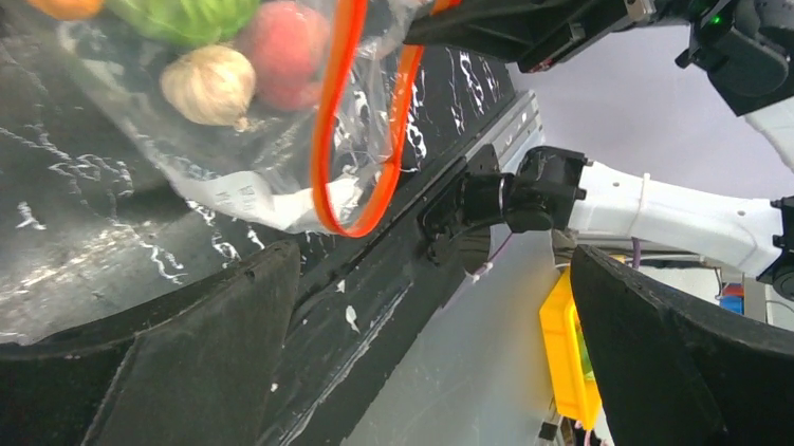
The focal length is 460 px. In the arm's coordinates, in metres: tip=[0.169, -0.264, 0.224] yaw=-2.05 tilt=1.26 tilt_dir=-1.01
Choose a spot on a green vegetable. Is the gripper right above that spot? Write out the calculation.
Green vegetable: pixel (188, 2)
Where the gripper would land: (128, 244)
Gap right in the image ≈ -0.009 m (as if seen from straight overhead; perspective puts the point's pixel right of the landing spot)
Gap up in the image ≈ 0.122 m
Image right, in the arm's axes = (cos(yaw), sin(yaw)) = (cos(-2.05), sin(-2.05)) = (-0.461, -0.887)
Image up, in the arm's axes = (-sin(yaw), cos(yaw)) = (0.887, -0.461)
Move = gap right · image right + gap up · image up = -0.009 · (-0.461, -0.887) + 0.122 · (0.887, -0.461) = (0.112, -0.048) m
Goal = tip + move = (0.169, -0.264) + (0.112, -0.048) = (0.281, -0.312) m
Length of the move = √(0.112² + (-0.048)²) = 0.122 m
Lined up (within 0.02 m)? 0.122 ≥ 0.02, so no
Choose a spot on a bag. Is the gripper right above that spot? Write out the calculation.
Bag: pixel (225, 38)
Where the gripper would land: (128, 244)
Gap right in the image ≈ 0.016 m
Gap up in the image ≈ 0.114 m
Image right, in the arm's axes = (cos(yaw), sin(yaw)) = (cos(-2.05), sin(-2.05)) = (-0.461, -0.887)
Image up, in the arm's axes = (-sin(yaw), cos(yaw)) = (0.887, -0.461)
Move = gap right · image right + gap up · image up = 0.016 · (-0.461, -0.887) + 0.114 · (0.887, -0.461) = (0.094, -0.067) m
Goal = tip + move = (0.169, -0.264) + (0.094, -0.067) = (0.263, -0.331) m
Length of the move = √(0.094² + (-0.067)²) = 0.115 m
Lined up (within 0.02 m)? 0.115 ≥ 0.02, so no
